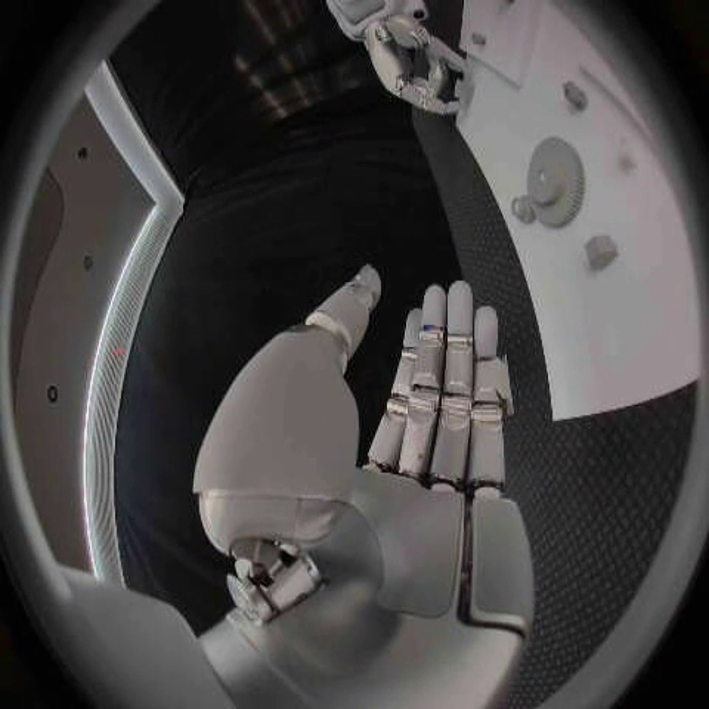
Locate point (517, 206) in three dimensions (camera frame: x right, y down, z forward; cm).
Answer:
(14.9, -11.2, 13.3)

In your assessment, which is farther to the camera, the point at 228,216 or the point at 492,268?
the point at 228,216

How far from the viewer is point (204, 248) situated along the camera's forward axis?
37.51 inches

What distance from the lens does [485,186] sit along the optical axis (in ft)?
0.677

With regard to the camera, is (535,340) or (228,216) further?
(228,216)

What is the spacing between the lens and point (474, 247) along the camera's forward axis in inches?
10.57

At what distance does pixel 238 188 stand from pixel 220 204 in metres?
0.152

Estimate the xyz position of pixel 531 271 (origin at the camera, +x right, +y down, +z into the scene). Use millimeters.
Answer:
(171, -67, 150)

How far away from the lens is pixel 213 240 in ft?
3.162

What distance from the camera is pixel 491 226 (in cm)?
21.3

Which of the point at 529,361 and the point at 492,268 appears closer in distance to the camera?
the point at 529,361

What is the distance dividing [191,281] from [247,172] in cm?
76.0

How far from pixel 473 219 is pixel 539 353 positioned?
0.201 meters

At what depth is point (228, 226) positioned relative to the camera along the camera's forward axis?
980 mm

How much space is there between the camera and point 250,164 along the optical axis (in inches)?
43.00

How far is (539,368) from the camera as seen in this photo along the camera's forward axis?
0.150 m

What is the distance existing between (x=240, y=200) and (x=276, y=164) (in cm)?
32.6

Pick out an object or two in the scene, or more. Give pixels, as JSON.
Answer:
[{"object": "board", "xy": [621, 282]}, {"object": "gear", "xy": [556, 177]}]
